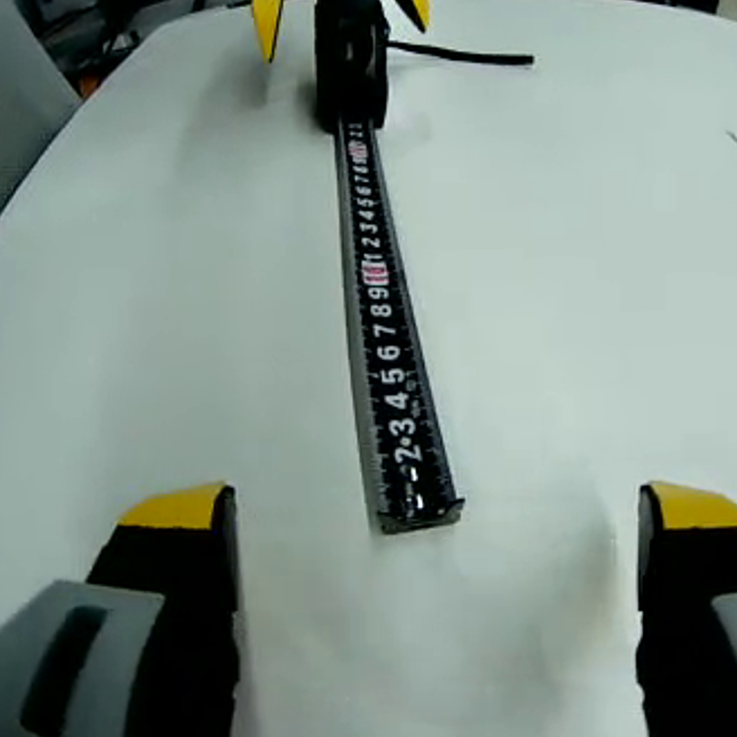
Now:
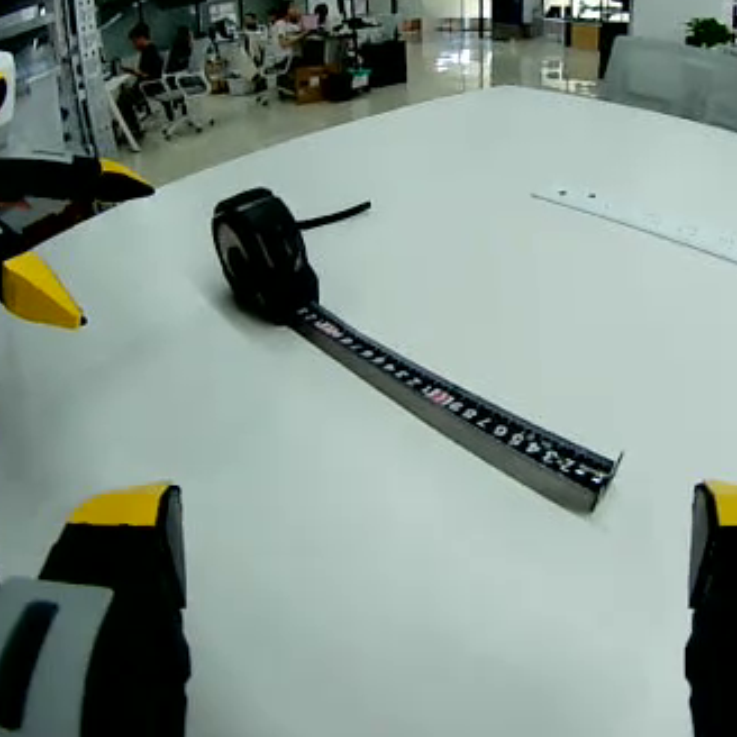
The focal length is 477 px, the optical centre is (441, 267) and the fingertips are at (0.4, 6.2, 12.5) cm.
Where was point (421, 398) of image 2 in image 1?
[356, 266]
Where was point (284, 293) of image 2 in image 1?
[342, 98]
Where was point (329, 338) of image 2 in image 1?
[348, 160]
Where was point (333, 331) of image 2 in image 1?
[360, 155]
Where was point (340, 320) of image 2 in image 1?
[377, 147]
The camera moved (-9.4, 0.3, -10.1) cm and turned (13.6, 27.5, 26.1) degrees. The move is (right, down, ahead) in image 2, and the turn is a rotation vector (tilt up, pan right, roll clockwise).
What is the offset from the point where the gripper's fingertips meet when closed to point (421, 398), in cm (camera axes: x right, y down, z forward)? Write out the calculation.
Same point in image 1: (356, 266)
Lens distortion: small
With the camera's turn undone = (356, 266) rotated by (-13.6, -27.5, -26.1) degrees = (114, 505)
Parallax in x = 114 - 421 = -307 px
Pixels from centre = 114 - 441 = -327 px
Depth = (focal length * move right - pixels from centre * move ahead) / parallax = (477 * (-9.4) - (-327) * (-10.1)) / (-307) = (-4483.8 - 3302.7) / (-307) = -7786.5 / (-307) = 25.4 cm
Right of the camera ~ -1.1 cm
Down from the camera ~ 7.2 cm
Offset = (right, down, depth) - fingertips = (-1.1, 7.2, 25.4) - (0.4, 6.2, 12.5) = (-1.5, 1.0, 12.9) cm
Would the fingertips close on that exact spot? no
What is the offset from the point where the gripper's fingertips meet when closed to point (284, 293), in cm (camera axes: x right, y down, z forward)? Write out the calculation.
Same point in image 1: (342, 98)
Lens distortion: small
With the camera's turn undone = (342, 98) rotated by (-13.6, -27.5, -26.1) degrees = (11, 320)
Parallax in x = 11 - 284 = -273 px
Pixels from centre = 11 - 441 = -430 px
Depth = (focal length * move right - pixels from centre * move ahead) / parallax = (477 * (-9.4) - (-430) * (-10.1)) / (-273) = (-4483.8 - 4343) / (-273) = -8826.8 / (-273) = 32.3 cm
Right of the camera ~ -11.1 cm
Down from the camera ~ 1.8 cm
Offset = (right, down, depth) - fingertips = (-11.1, 1.8, 32.3) - (0.4, 6.2, 12.5) = (-11.5, -4.4, 19.8) cm
Would the fingertips close on that exact spot? no
